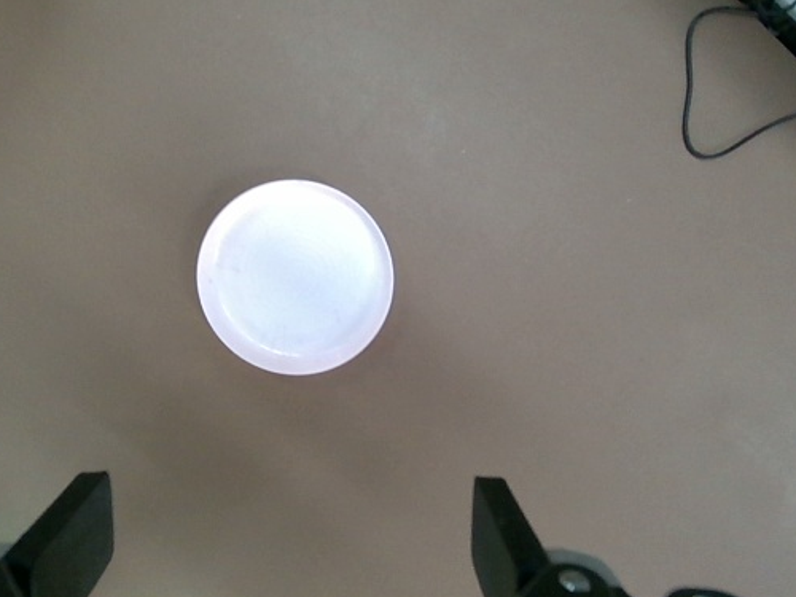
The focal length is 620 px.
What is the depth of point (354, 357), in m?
0.604
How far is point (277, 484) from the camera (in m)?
0.628
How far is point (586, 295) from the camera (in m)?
0.582
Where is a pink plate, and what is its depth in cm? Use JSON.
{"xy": [295, 279], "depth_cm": 59.3}
